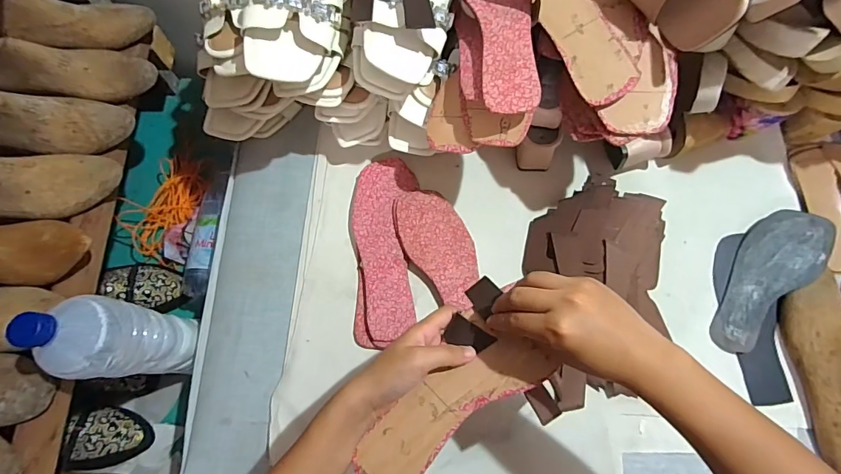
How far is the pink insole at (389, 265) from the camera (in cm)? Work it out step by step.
Edges: (385, 158), (380, 348)
Physical size ≈ 24.8 cm
Size in pixels = √((385 - 380)² + (348 - 158)²) = 190 px
Focal length ≈ 430 px
Distance from the camera = focal length · physical size / size in pixels = 430 · 24.8 / 190 = 56.1 cm
